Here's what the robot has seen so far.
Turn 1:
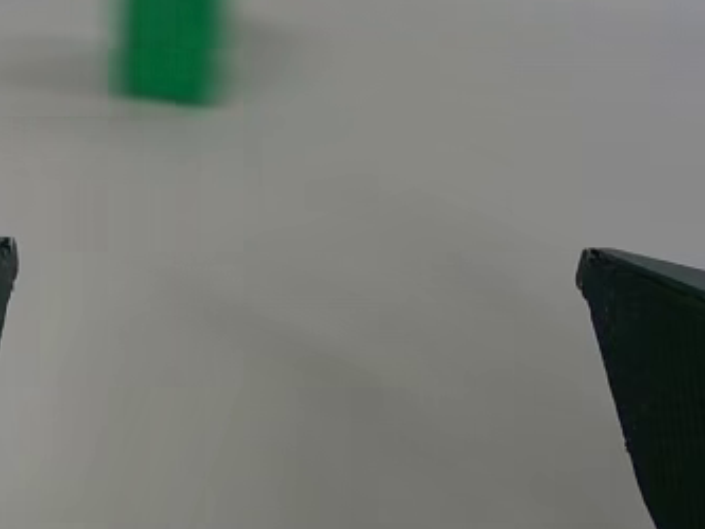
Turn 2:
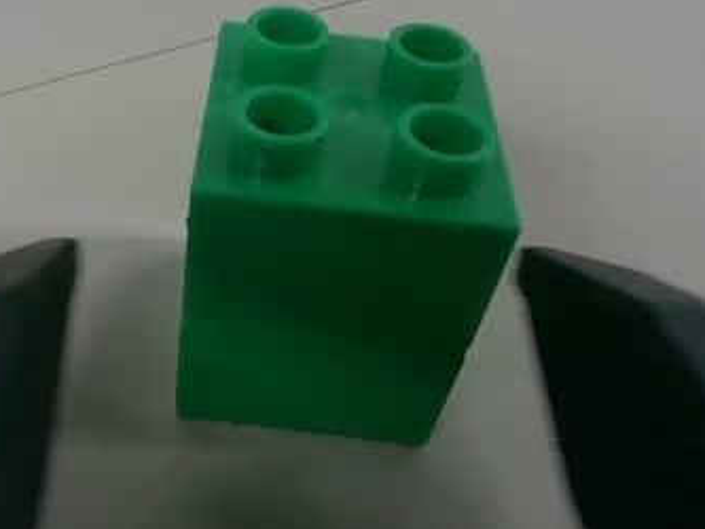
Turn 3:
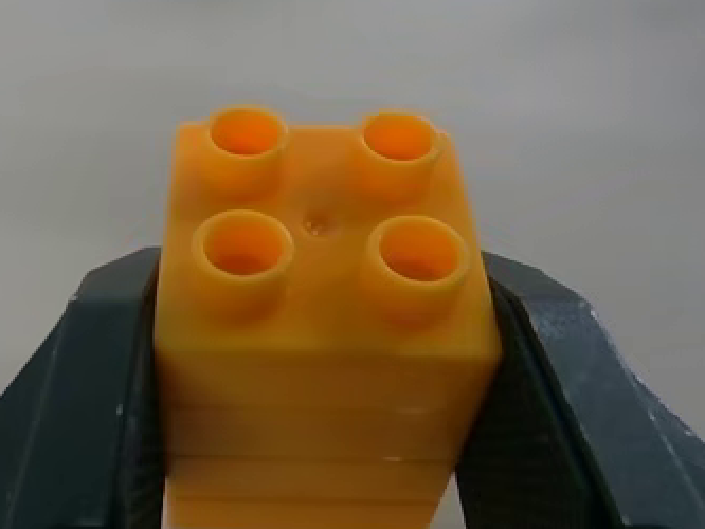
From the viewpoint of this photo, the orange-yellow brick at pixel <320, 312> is 0.077 m away.
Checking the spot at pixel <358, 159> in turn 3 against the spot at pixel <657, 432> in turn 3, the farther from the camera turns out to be the spot at pixel <358, 159> in turn 3.
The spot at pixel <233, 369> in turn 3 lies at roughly 0.076 m from the camera.
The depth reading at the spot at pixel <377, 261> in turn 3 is 0.077 m.
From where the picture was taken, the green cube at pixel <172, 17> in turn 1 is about 0.237 m away.
